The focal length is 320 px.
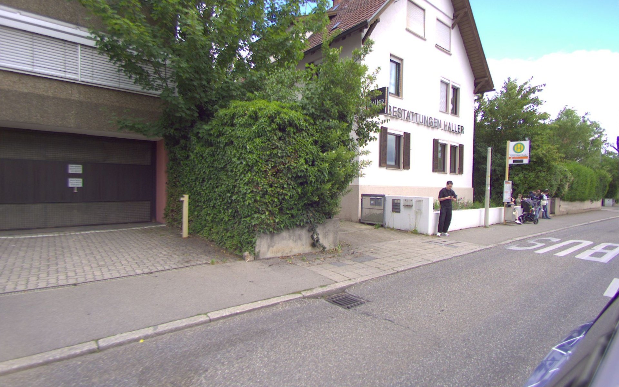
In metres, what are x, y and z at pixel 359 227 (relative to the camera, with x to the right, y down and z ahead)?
(1.88, 1.26, 11.01)

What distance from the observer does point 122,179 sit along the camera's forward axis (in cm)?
1048

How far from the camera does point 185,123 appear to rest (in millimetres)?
9172

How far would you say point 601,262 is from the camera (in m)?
6.88

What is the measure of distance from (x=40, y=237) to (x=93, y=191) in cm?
257

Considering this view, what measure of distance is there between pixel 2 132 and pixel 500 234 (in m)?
15.0

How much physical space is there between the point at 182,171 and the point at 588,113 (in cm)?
3168

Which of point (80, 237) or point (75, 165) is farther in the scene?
point (75, 165)

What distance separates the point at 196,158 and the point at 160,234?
213 centimetres

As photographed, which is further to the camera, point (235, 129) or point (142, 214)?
point (142, 214)

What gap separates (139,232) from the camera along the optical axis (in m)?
8.52

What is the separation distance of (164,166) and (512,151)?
13886 millimetres

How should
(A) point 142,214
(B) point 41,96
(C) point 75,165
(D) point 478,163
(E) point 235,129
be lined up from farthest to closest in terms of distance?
(D) point 478,163 > (A) point 142,214 > (C) point 75,165 > (B) point 41,96 > (E) point 235,129

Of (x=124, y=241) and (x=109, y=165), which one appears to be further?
(x=109, y=165)

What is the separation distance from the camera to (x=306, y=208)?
7033 millimetres

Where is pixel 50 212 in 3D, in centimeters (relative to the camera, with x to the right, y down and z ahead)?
(-745, 62, 936)

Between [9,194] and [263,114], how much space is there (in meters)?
7.80

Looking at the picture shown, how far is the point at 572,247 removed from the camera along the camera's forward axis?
28.2 feet

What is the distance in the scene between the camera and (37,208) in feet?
30.1

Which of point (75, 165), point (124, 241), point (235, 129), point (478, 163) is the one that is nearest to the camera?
point (235, 129)

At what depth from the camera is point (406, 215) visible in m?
11.0

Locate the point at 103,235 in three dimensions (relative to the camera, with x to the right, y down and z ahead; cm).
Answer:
(-504, 111, 798)

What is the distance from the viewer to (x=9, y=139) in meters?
8.76
